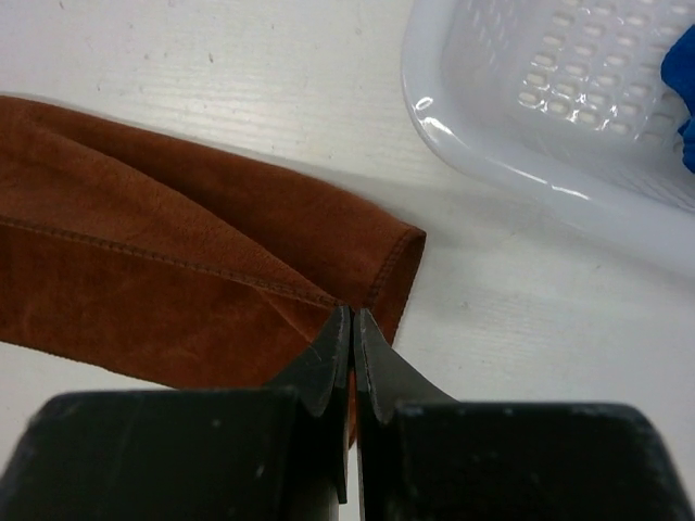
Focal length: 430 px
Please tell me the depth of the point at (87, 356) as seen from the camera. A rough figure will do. 31 centimeters.
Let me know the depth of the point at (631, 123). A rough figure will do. 21 centimeters.
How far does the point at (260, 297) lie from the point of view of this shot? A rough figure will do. 27 centimeters.
